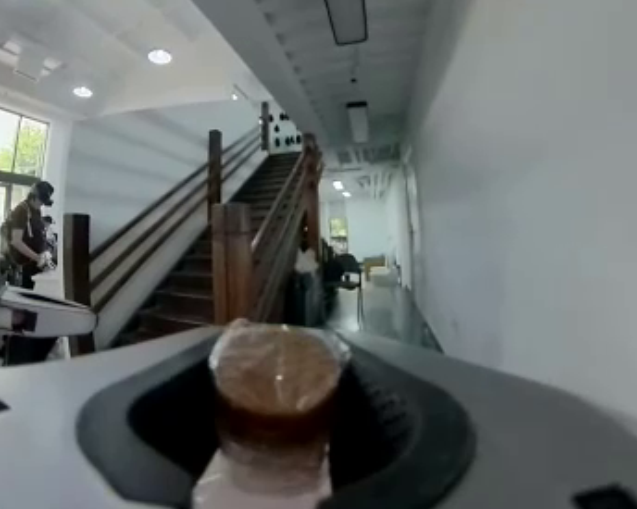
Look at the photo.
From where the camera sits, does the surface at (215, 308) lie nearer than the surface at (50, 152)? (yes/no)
yes
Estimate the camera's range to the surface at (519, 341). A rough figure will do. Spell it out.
one hundred one centimetres
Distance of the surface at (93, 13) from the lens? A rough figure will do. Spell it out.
three hundred four centimetres
